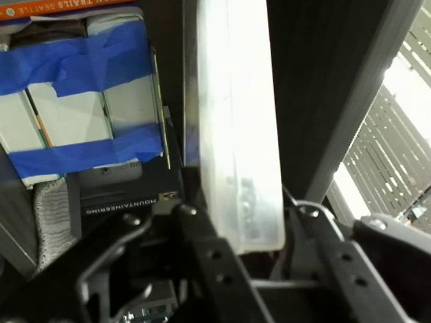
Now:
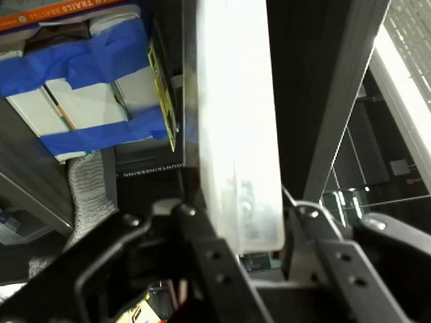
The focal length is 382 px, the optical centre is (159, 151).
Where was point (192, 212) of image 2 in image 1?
on the gripper
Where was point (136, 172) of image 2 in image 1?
[100, 209]
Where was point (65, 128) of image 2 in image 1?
[40, 144]
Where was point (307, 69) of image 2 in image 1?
[314, 82]
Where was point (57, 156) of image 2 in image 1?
[24, 179]
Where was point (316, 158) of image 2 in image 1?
[313, 179]
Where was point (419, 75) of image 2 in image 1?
hidden
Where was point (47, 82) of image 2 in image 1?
[30, 86]
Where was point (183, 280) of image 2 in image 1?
on the gripper
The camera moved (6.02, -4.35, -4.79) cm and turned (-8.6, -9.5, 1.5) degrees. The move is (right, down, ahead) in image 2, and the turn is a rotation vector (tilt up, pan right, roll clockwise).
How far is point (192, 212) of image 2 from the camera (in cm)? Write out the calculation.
Same point in image 1: it moves with the camera, so can't triangulate
Estimated depth ≈ 12.5 cm
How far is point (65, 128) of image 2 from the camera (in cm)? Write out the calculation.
Same point in image 1: (40, 144)
Lens distortion: small
With the camera's turn undone = (40, 144) rotated by (8.6, 9.5, -1.5) degrees = (105, 90)
Disparity in x = 105 − 65 = 40 px
Pixels from centre = 105 − 159 = -54 px
Depth = (focal length × move right − pixels from centre × move ahead) ÷ disparity = (382 × 6.02 − (-54) × (-4.79)) ÷ 40 = (2299.64 − 258.66) ÷ 40 = 2040.98 ÷ 40 = 51.0 cm
